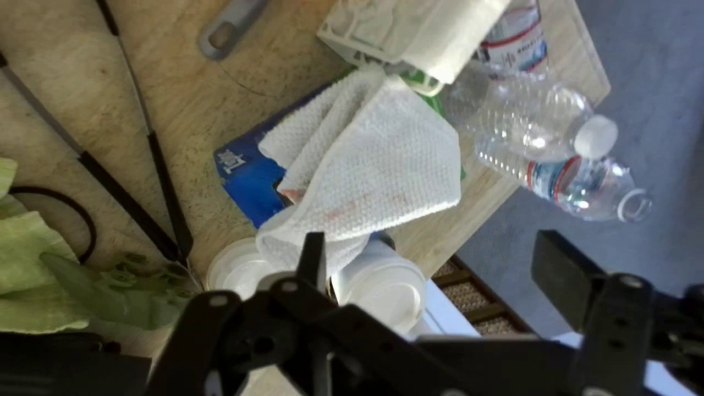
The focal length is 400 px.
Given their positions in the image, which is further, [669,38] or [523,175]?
[669,38]

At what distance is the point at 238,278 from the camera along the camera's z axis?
42.3cm

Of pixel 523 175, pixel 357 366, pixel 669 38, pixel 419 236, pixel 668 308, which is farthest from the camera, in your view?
pixel 669 38

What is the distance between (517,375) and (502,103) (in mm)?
297

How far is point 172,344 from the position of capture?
0.093 metres

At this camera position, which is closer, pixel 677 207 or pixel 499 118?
pixel 499 118

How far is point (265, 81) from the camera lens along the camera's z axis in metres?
0.367

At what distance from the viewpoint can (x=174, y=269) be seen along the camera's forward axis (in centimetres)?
40.4

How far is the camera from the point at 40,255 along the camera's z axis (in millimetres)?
337

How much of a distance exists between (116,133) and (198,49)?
0.325 ft

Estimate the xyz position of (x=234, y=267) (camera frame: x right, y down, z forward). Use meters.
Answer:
(-0.125, 0.070, 0.416)

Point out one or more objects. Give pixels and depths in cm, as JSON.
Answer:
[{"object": "box", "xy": [253, 182], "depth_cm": 31.9}, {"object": "towel", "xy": [379, 159], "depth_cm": 23.6}]

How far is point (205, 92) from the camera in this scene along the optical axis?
13.90 inches

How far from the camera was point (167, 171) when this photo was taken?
0.363 meters

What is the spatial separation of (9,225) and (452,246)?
1.564 ft

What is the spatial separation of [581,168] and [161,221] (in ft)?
1.294

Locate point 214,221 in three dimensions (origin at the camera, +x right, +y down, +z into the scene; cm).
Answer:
(-14.2, 2.2, 40.8)

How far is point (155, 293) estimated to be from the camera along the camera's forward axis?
379 mm
